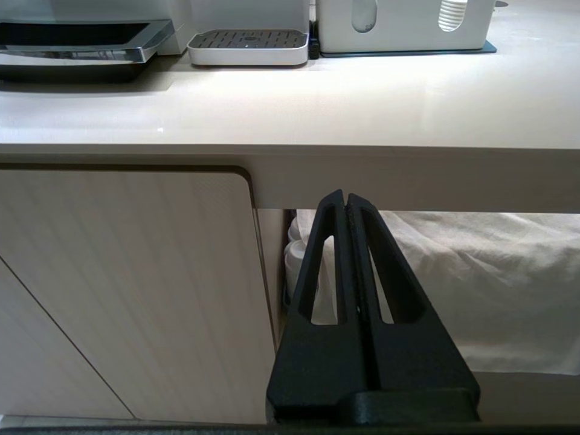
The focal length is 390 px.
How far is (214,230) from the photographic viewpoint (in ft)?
1.781

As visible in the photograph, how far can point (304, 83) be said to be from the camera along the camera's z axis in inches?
22.58

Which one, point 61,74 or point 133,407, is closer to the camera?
point 61,74

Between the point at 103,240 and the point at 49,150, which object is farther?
the point at 103,240

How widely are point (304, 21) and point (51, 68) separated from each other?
1.264 feet

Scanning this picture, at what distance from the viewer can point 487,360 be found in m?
0.764

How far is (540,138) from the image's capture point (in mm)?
439

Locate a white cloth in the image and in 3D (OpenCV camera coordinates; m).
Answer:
(528, 284), at (0.462, 0.129, 0.728)

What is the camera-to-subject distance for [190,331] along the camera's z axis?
0.736 meters

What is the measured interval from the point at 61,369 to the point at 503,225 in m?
1.003

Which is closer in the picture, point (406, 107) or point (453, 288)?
point (406, 107)

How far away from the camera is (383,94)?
537 mm

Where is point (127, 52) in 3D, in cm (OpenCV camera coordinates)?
(-21.7, -22.1, 54.2)

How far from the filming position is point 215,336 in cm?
74.0

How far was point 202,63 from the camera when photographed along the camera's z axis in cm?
62.6

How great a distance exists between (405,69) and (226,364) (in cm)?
65.1

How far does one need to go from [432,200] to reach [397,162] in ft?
0.260

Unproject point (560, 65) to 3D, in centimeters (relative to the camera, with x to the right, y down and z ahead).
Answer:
(42.6, -23.9, 59.3)
